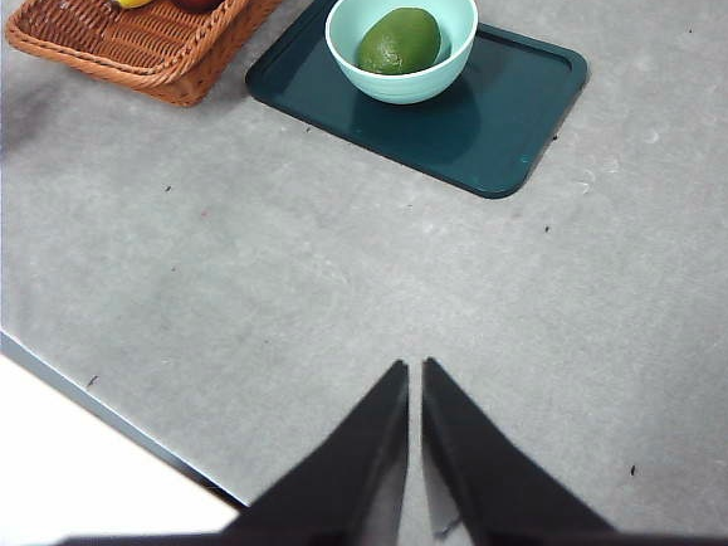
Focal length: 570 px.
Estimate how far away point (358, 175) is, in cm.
44.9
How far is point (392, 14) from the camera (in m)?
0.461
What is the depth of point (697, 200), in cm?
41.0
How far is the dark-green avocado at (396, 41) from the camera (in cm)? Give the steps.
Actual size: about 6.3 cm
Opposite edges: (362, 41), (440, 41)
Apparent size = 440 - 362 = 78 px
Distance from the camera = focal length * actual size / apparent size = 570 * 6.3 / 78 = 46.0 cm
